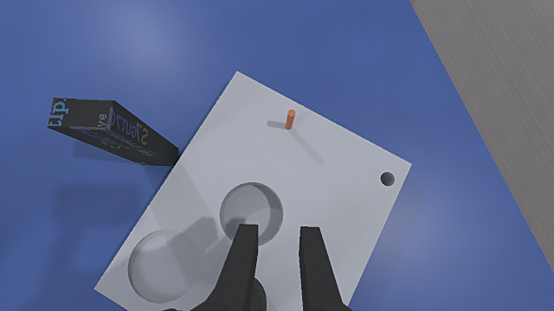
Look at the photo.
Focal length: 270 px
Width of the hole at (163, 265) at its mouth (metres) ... 0.05 m
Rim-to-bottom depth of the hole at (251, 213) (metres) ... 0.02 m
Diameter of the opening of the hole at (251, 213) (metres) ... 0.05 m
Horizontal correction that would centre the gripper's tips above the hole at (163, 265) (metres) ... 0.08 m
